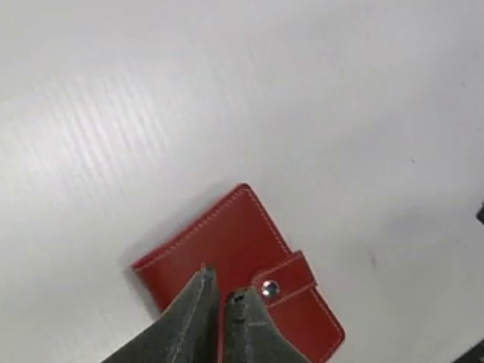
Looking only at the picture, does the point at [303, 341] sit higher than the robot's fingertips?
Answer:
No.
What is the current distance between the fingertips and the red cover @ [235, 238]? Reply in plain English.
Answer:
About 0.144 m from the red cover @ [235, 238].
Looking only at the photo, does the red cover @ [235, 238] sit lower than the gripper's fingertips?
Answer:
No.
